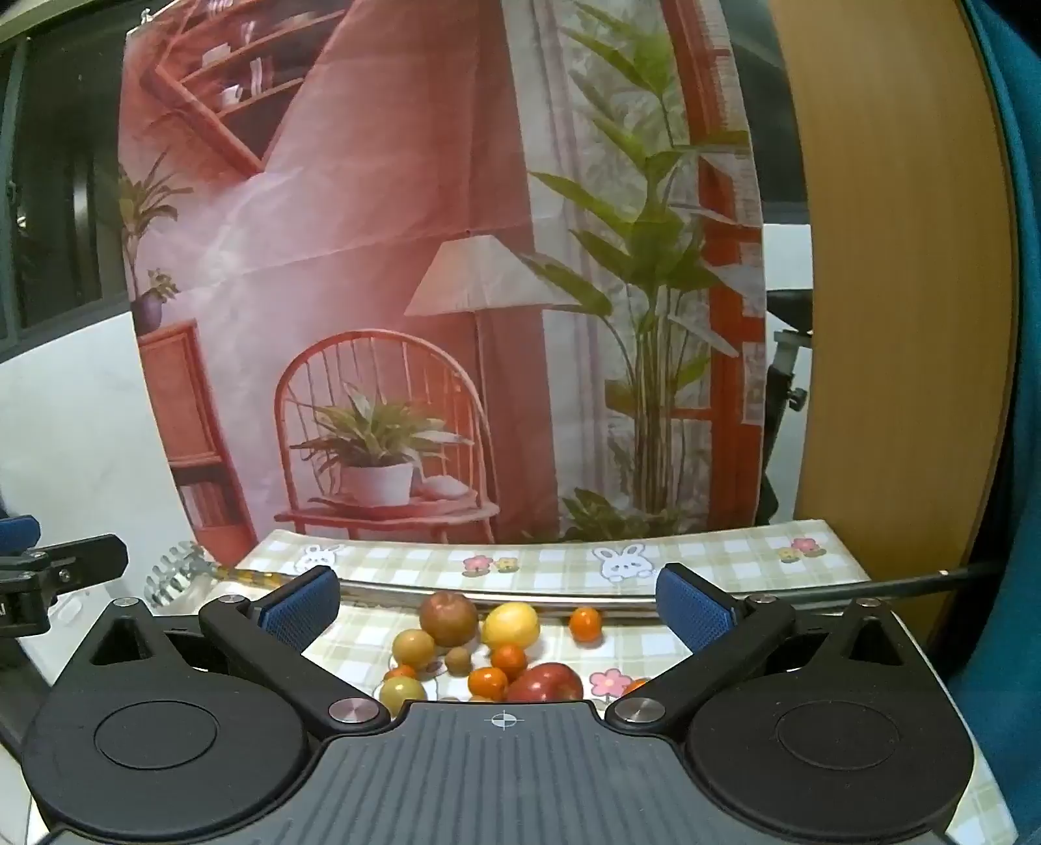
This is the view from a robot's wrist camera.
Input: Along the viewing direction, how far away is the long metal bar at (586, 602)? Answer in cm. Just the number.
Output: 53.1
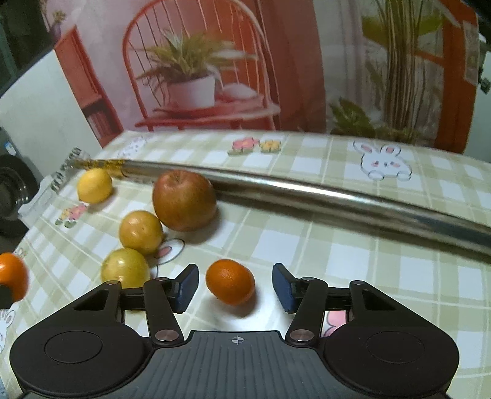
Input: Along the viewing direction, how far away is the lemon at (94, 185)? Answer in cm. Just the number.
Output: 30.5
